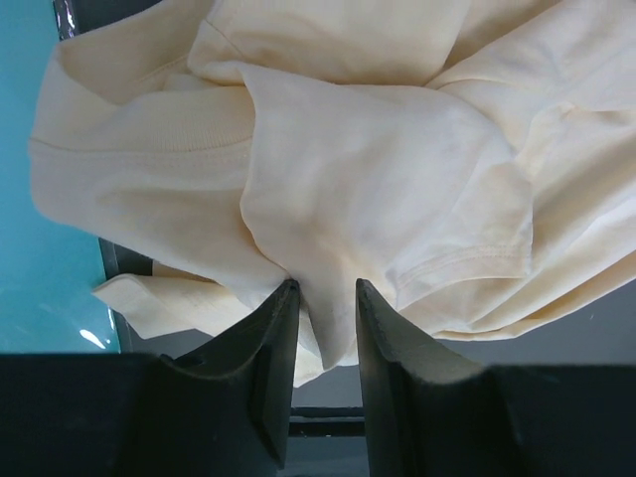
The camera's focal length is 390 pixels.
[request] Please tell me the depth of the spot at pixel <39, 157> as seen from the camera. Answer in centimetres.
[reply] The distance from the camera to the spot at pixel <39, 157> is 14.0cm.
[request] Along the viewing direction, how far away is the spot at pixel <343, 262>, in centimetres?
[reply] The spot at pixel <343, 262> sits 16.9cm from the camera.
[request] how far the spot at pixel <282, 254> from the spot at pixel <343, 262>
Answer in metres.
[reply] Straight-line distance, the spot at pixel <282, 254> to the spot at pixel <343, 262>: 0.028m.
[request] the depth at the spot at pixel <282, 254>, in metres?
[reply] The spot at pixel <282, 254> appears at a camera distance of 0.156m.
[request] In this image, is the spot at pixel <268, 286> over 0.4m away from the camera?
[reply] no
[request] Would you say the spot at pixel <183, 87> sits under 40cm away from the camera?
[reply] yes
